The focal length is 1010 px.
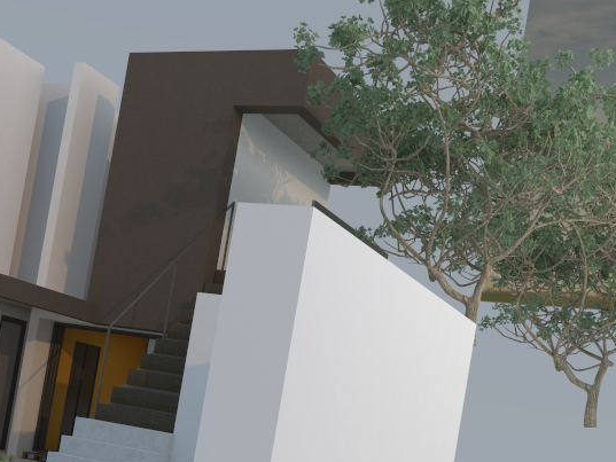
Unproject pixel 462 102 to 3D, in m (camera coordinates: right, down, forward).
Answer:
(1.64, -1.34, 11.40)

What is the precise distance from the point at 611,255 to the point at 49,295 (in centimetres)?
904

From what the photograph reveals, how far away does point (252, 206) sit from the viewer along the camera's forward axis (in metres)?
6.02

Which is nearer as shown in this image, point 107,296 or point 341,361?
point 341,361

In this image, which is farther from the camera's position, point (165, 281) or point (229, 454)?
point (165, 281)

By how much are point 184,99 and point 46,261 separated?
3081mm

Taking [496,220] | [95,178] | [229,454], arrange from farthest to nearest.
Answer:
[95,178], [496,220], [229,454]

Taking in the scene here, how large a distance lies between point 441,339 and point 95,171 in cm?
829

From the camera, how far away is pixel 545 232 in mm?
16527

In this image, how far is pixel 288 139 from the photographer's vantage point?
49.8 ft

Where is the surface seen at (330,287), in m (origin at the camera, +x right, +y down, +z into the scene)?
(0.14, 0.34, 6.21)

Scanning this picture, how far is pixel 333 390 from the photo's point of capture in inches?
252

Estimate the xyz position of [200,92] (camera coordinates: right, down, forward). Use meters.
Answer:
(-1.44, -1.81, 13.78)

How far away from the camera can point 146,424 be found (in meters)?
10.7

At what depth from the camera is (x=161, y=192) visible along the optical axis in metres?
13.6

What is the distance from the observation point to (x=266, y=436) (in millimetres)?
5633

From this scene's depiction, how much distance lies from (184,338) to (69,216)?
12.1 ft

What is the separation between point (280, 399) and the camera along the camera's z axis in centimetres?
566

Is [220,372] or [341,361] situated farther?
[341,361]

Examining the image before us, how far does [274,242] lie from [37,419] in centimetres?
960

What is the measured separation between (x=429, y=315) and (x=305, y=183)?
7875 millimetres

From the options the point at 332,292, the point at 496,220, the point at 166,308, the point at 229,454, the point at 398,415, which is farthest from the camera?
the point at 166,308

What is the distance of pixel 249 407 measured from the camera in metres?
5.71
